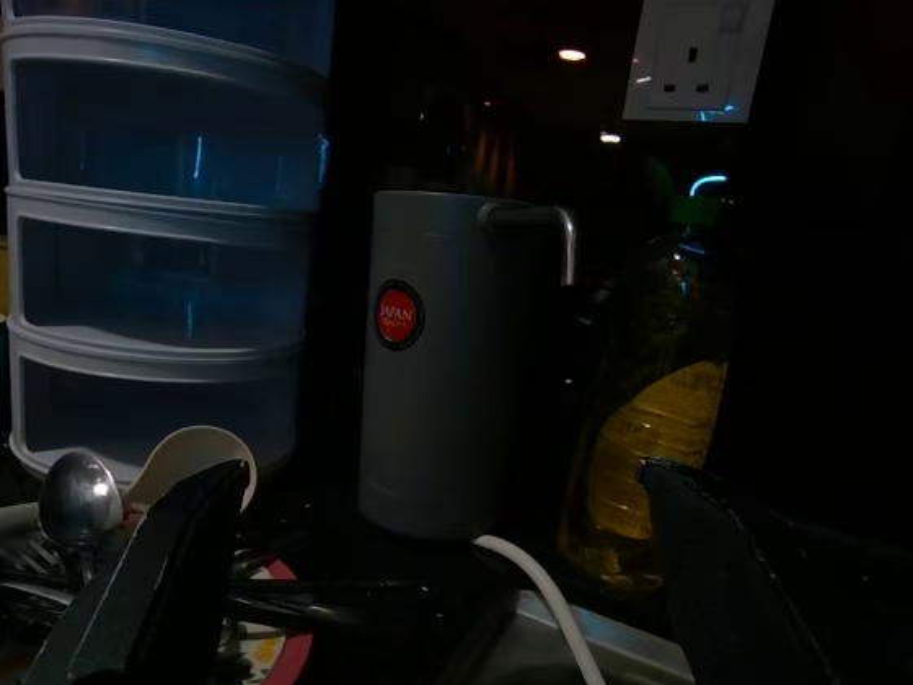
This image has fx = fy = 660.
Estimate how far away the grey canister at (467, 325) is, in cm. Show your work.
True span ≈ 23.6 cm
Edge pixels: (454, 539), (476, 197)
Apparent span = √((476 - 454)² + (539 - 197)²) = 343 px
Distance = focal length × true span / apparent span = 660 × 23.6 / 343 = 45.4 cm
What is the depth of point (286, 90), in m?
0.453
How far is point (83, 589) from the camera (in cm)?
7.2
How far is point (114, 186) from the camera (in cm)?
50.6
